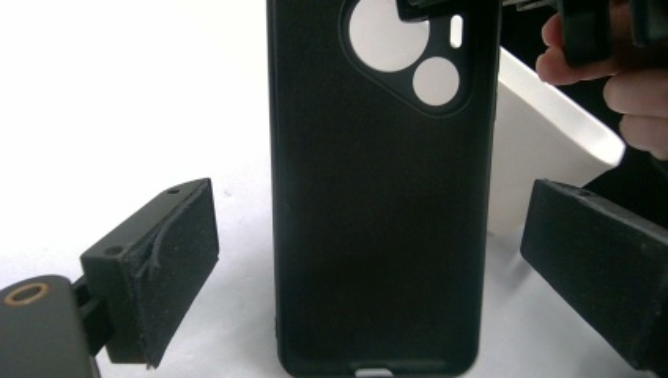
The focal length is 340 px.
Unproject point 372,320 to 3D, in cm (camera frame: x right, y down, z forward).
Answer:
(1.4, 4.9, 12.7)

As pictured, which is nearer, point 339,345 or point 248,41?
point 339,345

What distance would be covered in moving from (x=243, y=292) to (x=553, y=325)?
0.703ft

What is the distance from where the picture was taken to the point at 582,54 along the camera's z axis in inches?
5.87

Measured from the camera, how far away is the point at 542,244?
90 millimetres

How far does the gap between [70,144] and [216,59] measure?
0.457 ft

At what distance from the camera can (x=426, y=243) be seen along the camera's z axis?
12.4cm

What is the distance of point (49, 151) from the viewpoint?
0.542 ft

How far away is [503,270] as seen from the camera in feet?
0.828

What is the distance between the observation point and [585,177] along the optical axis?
0.217m

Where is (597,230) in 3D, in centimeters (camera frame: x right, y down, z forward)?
(5.8, 0.9, 7.5)

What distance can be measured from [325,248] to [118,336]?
0.070 metres

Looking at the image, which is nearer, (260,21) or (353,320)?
(353,320)

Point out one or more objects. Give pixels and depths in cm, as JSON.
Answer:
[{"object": "phone case", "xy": [378, 219], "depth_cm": 12.2}]

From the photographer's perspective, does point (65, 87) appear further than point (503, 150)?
No

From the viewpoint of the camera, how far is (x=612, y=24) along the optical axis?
153mm

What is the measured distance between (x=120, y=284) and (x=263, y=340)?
102 millimetres

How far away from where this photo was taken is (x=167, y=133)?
0.205m
